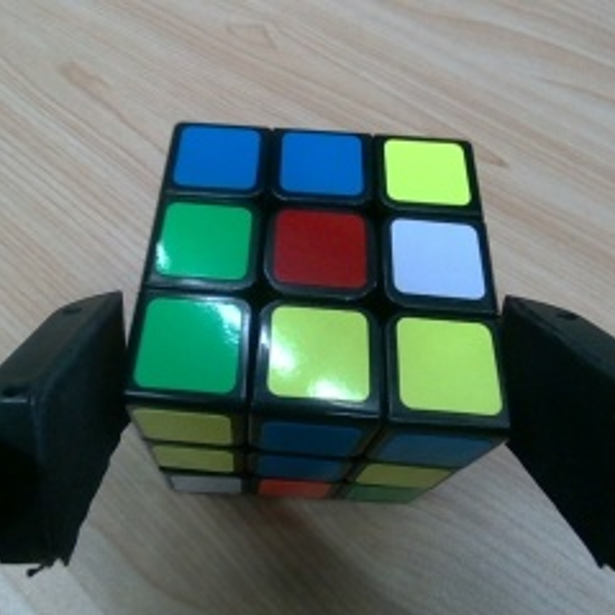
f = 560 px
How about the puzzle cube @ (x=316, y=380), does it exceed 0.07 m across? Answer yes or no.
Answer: no
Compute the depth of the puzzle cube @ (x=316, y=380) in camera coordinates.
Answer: approx. 7.1 cm
